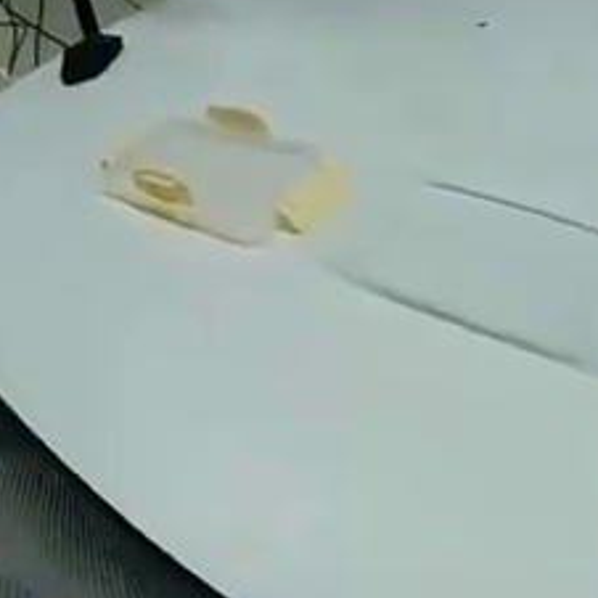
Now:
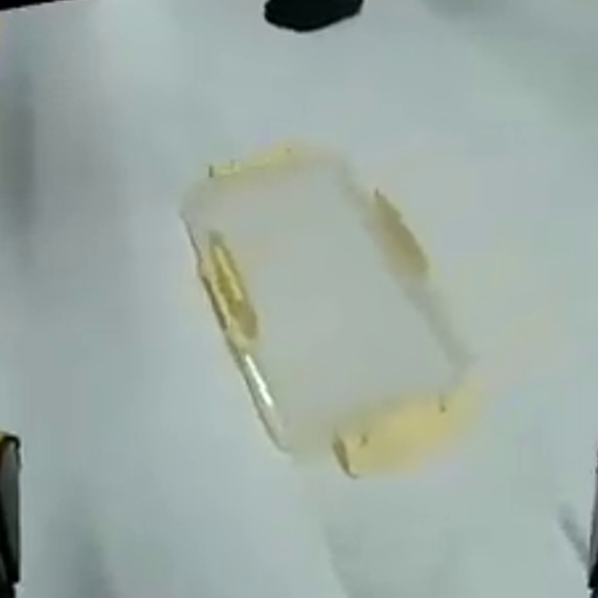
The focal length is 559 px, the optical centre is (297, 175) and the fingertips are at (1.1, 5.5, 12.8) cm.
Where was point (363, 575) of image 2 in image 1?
[364, 274]
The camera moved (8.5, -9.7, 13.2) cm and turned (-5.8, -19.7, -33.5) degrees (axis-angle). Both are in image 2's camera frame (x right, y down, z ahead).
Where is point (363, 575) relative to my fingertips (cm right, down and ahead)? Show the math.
In image 1: (364, 274)
Lens distortion: too large to triangulate
Depth by eye ≈ 18.5 cm
Right of the camera ≈ 2.7 cm
Down from the camera ≈ 16.3 cm
Offset = (right, down, depth) − fingertips = (2.7, 16.3, 18.5) − (1.1, 5.5, 12.8) = (1.6, 10.8, 5.7) cm
Between the fingers? no
